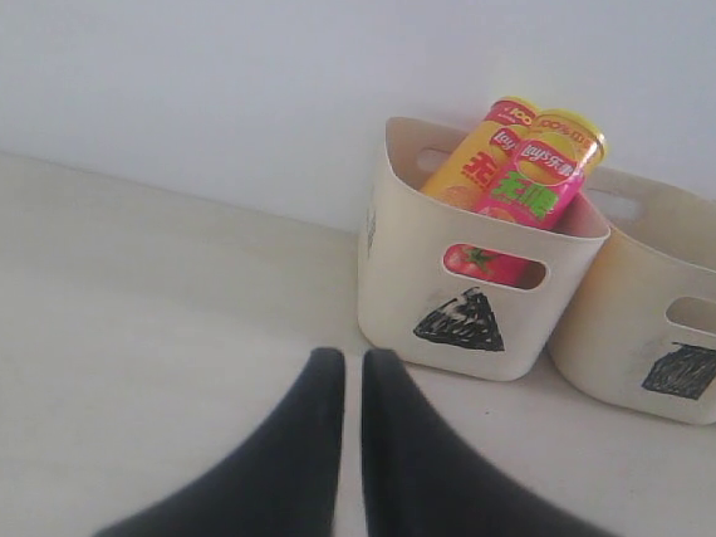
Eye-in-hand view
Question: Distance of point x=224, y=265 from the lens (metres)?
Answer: Maybe 0.555 metres.

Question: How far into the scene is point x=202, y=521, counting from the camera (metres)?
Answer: Close to 0.060 metres.

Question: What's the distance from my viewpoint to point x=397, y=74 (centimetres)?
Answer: Roughly 60.1 centimetres.

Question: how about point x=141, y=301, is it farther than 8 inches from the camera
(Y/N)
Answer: Y.

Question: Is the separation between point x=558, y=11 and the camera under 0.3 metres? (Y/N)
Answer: N.

